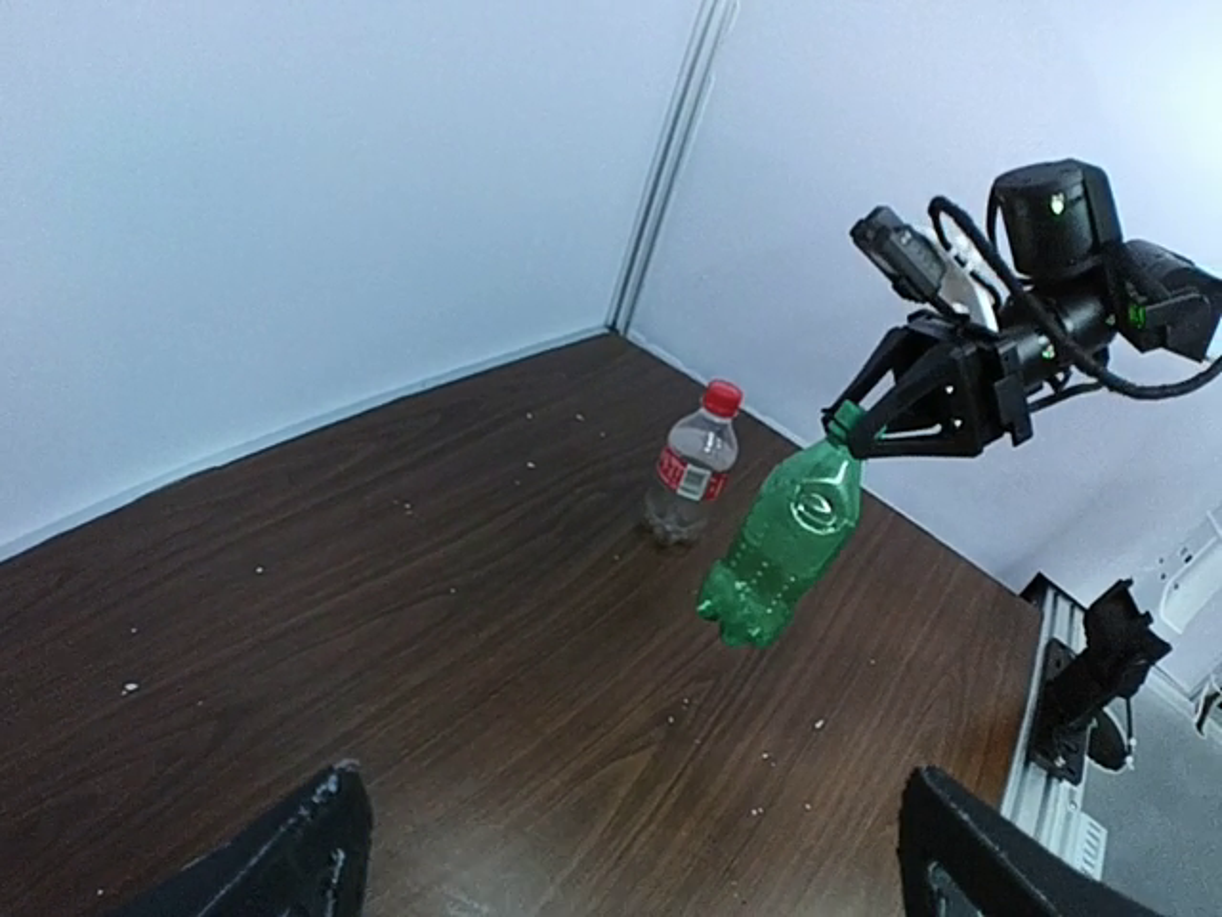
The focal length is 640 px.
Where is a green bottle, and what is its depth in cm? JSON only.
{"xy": [804, 514], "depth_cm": 35.3}
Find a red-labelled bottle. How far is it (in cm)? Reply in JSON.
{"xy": [697, 457], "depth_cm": 52.6}
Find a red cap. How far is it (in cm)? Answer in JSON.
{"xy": [722, 396], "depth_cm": 50.3}
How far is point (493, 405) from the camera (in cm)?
69.1
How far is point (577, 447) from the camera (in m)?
0.670
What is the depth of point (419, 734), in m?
0.378
